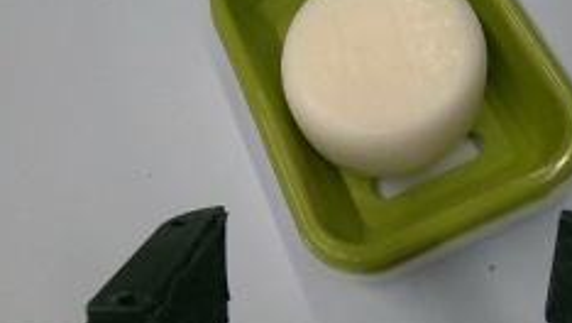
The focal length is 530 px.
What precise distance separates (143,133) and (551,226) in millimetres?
165

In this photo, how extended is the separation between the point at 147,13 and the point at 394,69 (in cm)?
13.8

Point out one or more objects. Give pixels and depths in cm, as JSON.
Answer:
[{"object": "green soap dish", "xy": [541, 94], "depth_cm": 15.9}]

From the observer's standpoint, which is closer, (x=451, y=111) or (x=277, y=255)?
(x=451, y=111)

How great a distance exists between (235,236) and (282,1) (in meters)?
0.093

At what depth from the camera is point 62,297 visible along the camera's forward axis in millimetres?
217

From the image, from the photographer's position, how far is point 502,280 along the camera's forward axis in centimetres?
17.3

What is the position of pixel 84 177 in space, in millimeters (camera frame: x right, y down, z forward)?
(-84, 7, 232)

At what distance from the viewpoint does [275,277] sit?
0.196 meters

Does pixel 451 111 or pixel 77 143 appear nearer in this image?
pixel 451 111

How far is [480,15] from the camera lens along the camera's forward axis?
0.586 feet

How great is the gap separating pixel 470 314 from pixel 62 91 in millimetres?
198

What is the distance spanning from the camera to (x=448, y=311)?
6.88 inches

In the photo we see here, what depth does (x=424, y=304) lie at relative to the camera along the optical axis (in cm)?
17.8

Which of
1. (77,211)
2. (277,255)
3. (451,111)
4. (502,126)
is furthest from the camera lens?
(77,211)

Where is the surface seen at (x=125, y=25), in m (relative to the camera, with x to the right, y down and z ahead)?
(-0.071, -0.061, 0.253)

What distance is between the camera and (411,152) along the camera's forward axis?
15.6cm

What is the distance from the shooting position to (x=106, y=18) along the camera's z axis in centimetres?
25.8
